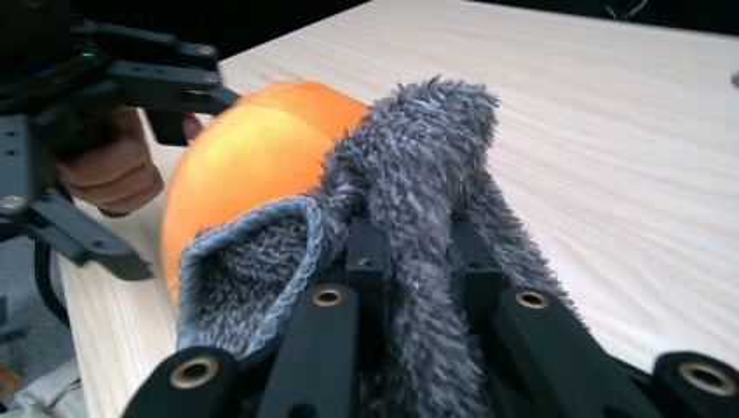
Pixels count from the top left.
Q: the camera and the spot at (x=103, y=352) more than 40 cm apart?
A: No.
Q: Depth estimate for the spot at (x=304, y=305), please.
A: Roughly 6.7 cm.
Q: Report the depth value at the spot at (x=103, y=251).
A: Roughly 12.8 cm.
